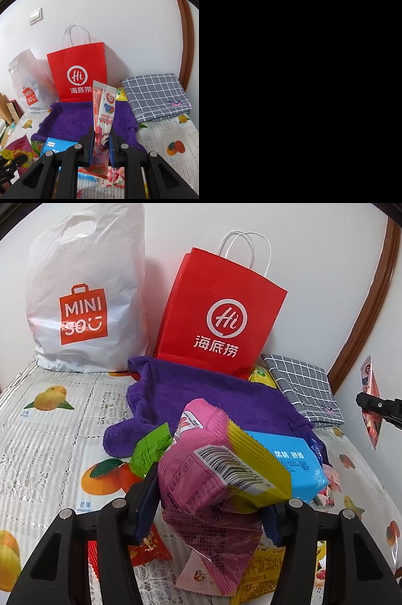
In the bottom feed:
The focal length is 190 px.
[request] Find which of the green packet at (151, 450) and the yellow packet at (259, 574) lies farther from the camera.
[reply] the green packet
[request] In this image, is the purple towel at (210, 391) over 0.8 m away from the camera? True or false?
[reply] false
